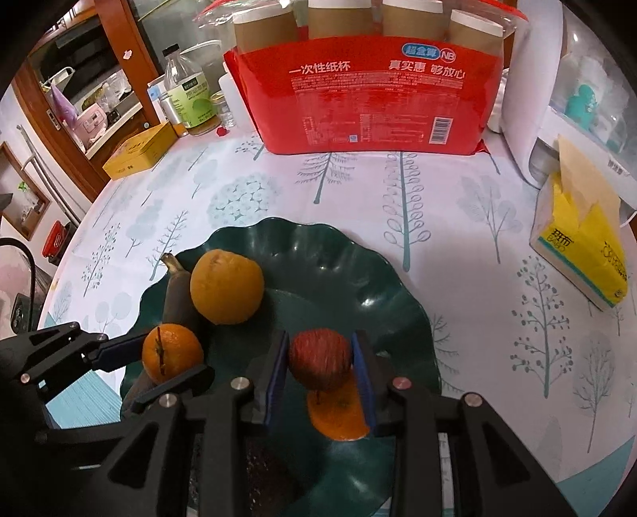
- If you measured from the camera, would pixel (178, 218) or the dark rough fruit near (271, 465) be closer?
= dark rough fruit near (271, 465)
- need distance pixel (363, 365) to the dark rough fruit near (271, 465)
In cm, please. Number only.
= 7.9
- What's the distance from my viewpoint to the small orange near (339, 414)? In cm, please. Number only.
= 11.3
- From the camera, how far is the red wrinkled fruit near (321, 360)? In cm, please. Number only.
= 10.6
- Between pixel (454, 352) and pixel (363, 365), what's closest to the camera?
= pixel (363, 365)
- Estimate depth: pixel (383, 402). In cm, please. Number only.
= 7.3
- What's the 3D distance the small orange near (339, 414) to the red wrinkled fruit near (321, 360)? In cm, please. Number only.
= 3.7
